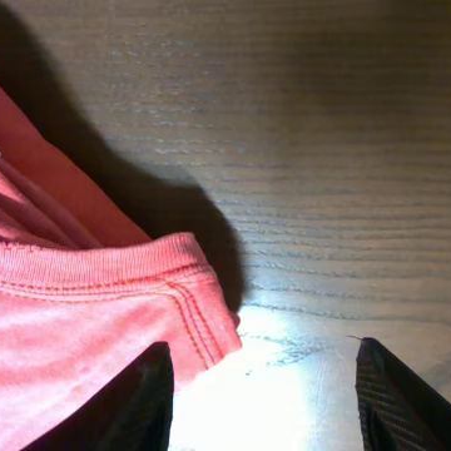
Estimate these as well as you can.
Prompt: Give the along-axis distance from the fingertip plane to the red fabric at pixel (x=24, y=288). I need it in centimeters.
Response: 3.9 cm or so.

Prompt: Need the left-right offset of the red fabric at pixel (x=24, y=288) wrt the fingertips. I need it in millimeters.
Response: That's 78 mm left.

